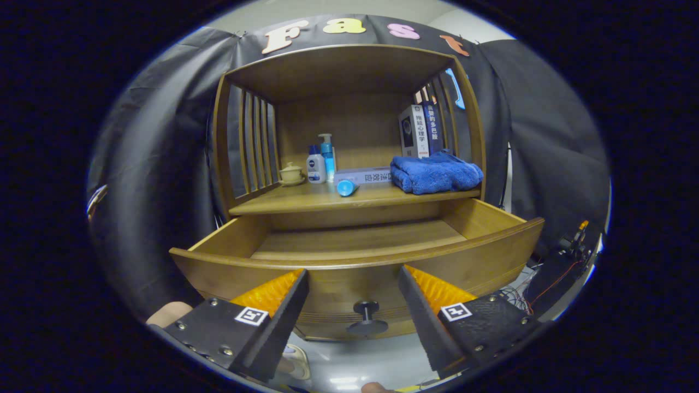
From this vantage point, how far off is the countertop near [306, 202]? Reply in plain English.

The depth of the countertop near [306, 202] is 33.2 cm.

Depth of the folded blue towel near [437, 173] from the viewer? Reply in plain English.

Looking through the camera, the folded blue towel near [437, 173] is about 29.0 cm away.

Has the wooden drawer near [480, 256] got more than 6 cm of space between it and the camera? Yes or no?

Yes.

